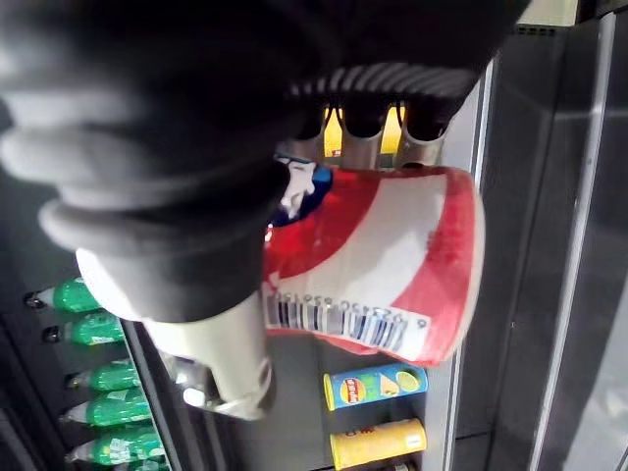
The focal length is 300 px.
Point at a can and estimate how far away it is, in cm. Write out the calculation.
Position in the image: (378, 383)
Edge pixels: (371, 367), (378, 400)
Size in the image = √((378 − 371)² + (400 − 367)²) = 34 px
Real size ≈ 6.8 cm
Depth = focal length × real size ÷ size in the image = 300 × 6.8 ÷ 34 = 60.0 cm
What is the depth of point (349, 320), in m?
0.090
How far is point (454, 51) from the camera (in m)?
0.064
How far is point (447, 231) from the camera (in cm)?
8.6
